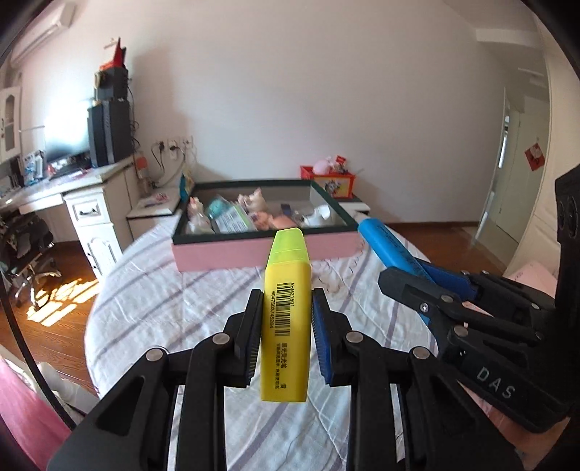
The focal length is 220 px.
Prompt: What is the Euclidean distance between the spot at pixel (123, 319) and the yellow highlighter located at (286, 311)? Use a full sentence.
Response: The direct distance between the spot at pixel (123, 319) and the yellow highlighter located at (286, 311) works out to 9.1 inches.

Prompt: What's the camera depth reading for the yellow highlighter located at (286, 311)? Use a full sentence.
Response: The camera is separated from the yellow highlighter located at (286, 311) by 4.1 inches.

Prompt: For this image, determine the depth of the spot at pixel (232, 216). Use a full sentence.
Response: The depth of the spot at pixel (232, 216) is 13.7 inches.

